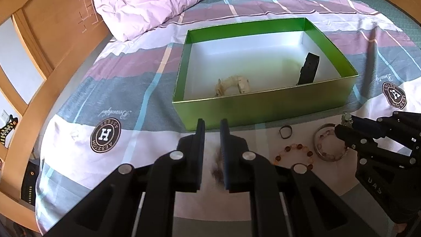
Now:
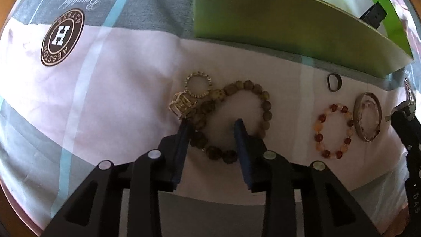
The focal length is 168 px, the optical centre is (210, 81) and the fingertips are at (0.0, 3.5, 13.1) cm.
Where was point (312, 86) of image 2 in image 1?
[266, 140]
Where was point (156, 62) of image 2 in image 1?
[168, 148]
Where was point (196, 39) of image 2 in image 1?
[189, 132]
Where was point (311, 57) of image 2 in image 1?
[263, 122]
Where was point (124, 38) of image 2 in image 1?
[148, 136]
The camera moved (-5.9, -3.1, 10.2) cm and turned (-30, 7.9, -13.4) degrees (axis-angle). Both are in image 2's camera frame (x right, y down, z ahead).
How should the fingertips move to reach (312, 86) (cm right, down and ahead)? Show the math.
Same point in image 1: (266, 140)
Lens distortion: too large to triangulate
Estimated depth ≈ 14.0 cm
Right of the camera ≈ 9.8 cm
Down from the camera ≈ 0.5 cm
Offset = (right, down, depth) - fingertips = (9.8, 0.5, 14.0) - (0.0, 3.5, 13.1) = (9.8, -3.0, 0.9) cm
Between the fingers? no
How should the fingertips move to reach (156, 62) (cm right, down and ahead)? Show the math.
Same point in image 1: (168, 148)
Lens distortion: too large to triangulate
Estimated depth ≈ 13.6 cm
Right of the camera ≈ -4.6 cm
Down from the camera ≈ -1.6 cm
Offset = (right, down, depth) - fingertips = (-4.6, -1.6, 13.6) - (0.0, 3.5, 13.1) = (-4.6, -5.1, 0.5) cm
Between the fingers? no
